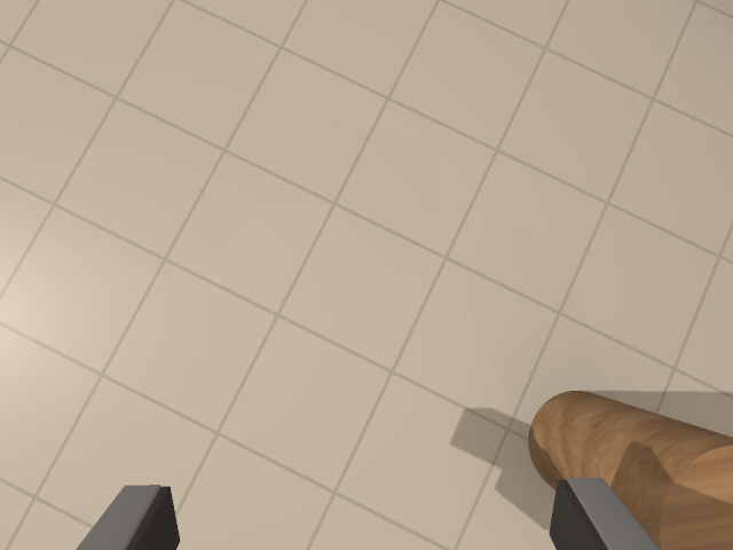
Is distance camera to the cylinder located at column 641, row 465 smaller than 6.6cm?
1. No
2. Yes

1. No

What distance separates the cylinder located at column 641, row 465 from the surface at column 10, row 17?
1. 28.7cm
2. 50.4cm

1. 28.7cm

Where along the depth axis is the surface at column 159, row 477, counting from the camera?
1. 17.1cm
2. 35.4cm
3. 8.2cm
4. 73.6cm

1. 17.1cm

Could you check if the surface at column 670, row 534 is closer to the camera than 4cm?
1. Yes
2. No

2. No

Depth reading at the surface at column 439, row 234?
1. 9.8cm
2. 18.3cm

2. 18.3cm

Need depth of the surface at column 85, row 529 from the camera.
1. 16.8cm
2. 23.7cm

1. 16.8cm

